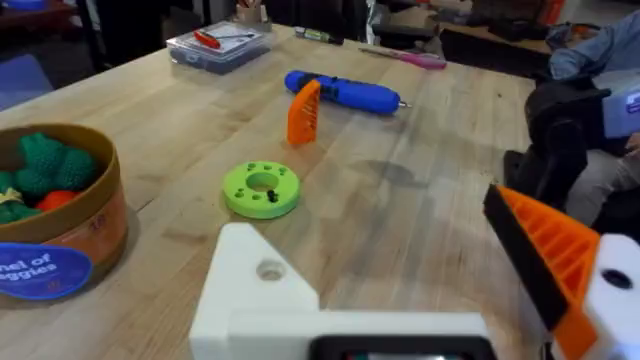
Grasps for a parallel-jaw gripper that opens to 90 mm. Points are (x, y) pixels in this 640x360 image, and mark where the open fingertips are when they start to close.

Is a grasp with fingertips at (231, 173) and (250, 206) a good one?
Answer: No

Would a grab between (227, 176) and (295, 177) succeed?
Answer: Yes

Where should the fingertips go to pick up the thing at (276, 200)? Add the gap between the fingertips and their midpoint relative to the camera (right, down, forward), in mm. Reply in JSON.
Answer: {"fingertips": [[262, 188], [300, 215]], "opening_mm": 63, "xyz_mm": [-42, 21, 422]}

